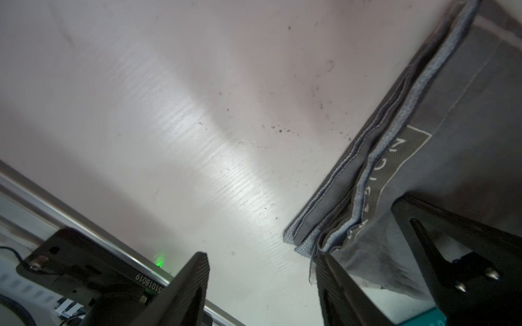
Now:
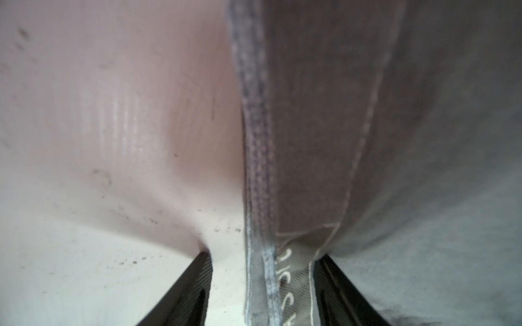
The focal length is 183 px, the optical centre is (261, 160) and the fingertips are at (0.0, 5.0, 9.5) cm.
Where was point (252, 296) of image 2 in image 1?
[317, 200]
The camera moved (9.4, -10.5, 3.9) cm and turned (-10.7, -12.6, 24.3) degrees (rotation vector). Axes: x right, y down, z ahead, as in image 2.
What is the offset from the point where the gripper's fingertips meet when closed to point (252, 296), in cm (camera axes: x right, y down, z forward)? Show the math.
Same point in image 1: (317, 200)
Lens distortion: small
Corrected for the turn = (317, 200) rotated by (10.7, 12.6, -24.3) degrees = (369, 131)
Parallax in y = 131 - 296 = -165 px
Pixels from centre = 131 - 160 = -29 px
Depth = (focal length * move down - pixels from centre * move ahead) / parallax = (183 * (-10.5) - (-29) * 3.9) / (-165) = (-1921.5 - (-113.1)) / (-165) = -1808.4 / (-165) = 11.0 cm
Right of the camera ~ -0.5 cm
Down from the camera ~ 7.7 cm
From the fingertips = (right, down, depth) - fingertips = (-0.5, 7.7, 11.0) - (0.0, 5.0, 9.5) = (-0.5, 2.7, 1.5) cm
Between the fingers? no
